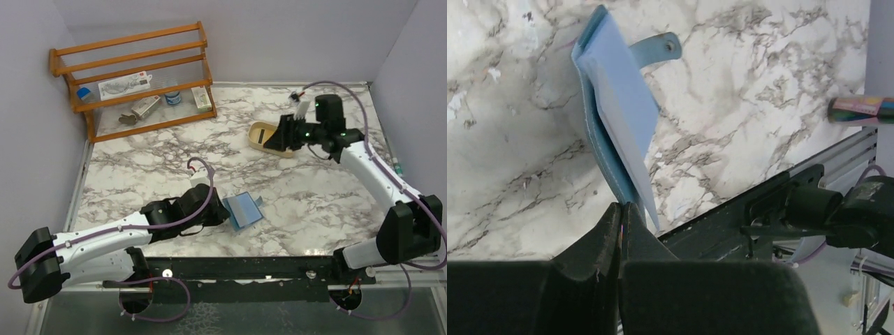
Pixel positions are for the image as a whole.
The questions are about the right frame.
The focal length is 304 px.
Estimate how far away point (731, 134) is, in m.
0.353
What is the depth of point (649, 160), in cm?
28.9
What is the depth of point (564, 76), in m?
0.228
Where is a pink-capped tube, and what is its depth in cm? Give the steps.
Position in the image: (877, 111)
Edges: (878, 97), (878, 123)
Size in the image = 123 - 97 = 26 px
True size ≈ 3.8 cm
Depth = focal length × true size / size in the image = 304 × 3.8 / 26 = 44.4 cm
